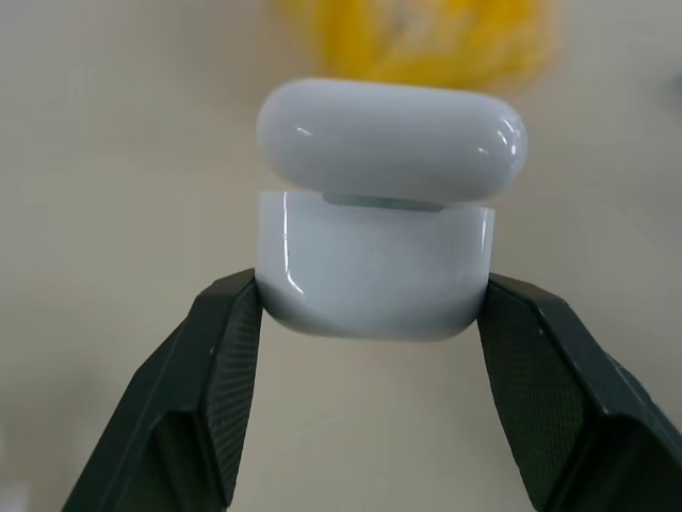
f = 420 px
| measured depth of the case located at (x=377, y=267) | 8.5 cm |
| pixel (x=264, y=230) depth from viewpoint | 9.0 cm |
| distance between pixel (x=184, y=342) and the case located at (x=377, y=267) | 3.9 cm |
